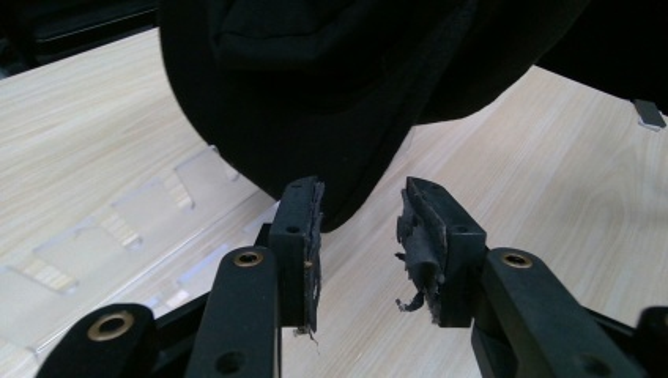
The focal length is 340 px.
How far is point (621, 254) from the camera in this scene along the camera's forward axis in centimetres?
26.8

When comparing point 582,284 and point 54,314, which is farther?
point 582,284

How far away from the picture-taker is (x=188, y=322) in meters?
0.066

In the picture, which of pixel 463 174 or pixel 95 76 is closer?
pixel 463 174

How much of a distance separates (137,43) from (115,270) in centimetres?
33.9

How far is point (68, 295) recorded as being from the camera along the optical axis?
19.6 cm

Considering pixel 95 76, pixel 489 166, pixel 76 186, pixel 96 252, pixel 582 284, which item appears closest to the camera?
pixel 96 252

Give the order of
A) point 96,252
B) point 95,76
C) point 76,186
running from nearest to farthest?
point 96,252 < point 76,186 < point 95,76

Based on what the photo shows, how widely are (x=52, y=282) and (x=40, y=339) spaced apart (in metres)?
0.048

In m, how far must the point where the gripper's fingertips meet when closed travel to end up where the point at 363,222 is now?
0.163

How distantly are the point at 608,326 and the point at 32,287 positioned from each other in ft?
0.769

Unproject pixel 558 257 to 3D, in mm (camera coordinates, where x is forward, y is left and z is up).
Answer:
(263, -174, -53)

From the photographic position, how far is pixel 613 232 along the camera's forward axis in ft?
0.920

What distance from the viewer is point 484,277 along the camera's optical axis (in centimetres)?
7.3

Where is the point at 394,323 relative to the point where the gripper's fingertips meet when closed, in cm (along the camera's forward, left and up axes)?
(11.2, -3.0, -8.1)

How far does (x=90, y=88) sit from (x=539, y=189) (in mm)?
463

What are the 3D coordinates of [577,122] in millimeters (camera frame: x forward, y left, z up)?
(374, -268, 74)

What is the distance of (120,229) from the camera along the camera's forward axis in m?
0.196

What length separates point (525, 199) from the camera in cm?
29.9

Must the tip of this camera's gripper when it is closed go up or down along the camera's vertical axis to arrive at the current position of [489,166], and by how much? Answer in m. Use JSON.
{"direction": "up", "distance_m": 0.029}

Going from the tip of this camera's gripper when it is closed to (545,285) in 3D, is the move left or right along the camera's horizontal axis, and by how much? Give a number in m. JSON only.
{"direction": "right", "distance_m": 0.030}

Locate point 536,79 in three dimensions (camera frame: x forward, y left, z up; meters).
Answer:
(0.427, -0.254, 0.138)

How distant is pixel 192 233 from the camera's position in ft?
0.826

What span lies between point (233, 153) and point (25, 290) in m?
0.126

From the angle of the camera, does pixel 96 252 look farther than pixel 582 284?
No

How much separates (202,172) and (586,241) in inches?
11.75

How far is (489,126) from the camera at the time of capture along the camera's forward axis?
36.0 cm
